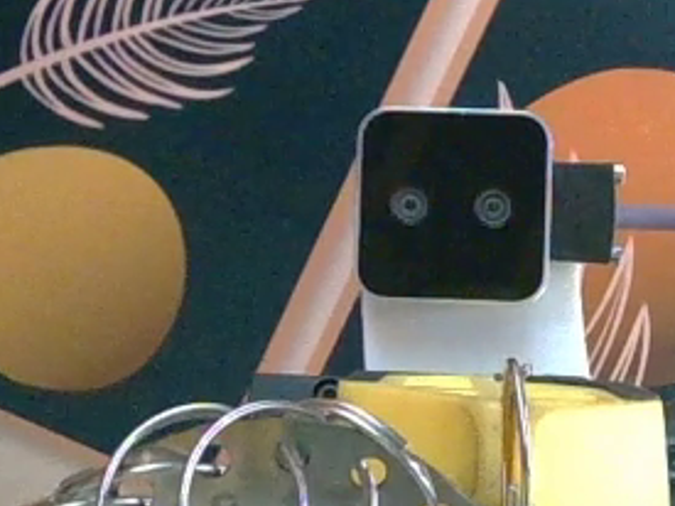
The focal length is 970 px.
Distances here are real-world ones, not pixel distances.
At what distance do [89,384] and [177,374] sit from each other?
0.064 m

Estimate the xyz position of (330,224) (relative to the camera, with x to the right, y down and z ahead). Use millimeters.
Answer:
(-4, -20, 681)

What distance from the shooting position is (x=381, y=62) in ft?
2.145

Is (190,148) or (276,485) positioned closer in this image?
(276,485)

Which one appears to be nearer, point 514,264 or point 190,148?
point 514,264

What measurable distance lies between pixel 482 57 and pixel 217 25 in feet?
0.589

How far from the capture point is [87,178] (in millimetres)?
685

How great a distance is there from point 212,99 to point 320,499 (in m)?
0.574

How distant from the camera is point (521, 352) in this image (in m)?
0.214

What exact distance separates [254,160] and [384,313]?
1.538 ft

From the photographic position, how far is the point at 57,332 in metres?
0.711

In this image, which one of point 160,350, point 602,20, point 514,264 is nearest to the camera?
point 514,264

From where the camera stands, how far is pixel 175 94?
669 millimetres

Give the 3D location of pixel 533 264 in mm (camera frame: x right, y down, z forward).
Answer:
(43, 2, 208)

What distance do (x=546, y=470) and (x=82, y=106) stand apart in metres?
0.602

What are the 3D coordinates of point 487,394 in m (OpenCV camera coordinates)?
(0.021, 0.020, 0.134)

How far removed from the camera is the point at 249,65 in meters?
0.661

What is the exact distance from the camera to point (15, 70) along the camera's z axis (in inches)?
26.49

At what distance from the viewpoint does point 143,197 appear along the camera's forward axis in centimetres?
68.6

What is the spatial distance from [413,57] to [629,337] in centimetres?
25.0

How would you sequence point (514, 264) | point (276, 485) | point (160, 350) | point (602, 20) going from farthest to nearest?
point (160, 350), point (602, 20), point (514, 264), point (276, 485)

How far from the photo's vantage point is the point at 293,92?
2.173 feet

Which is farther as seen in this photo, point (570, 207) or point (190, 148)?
point (190, 148)
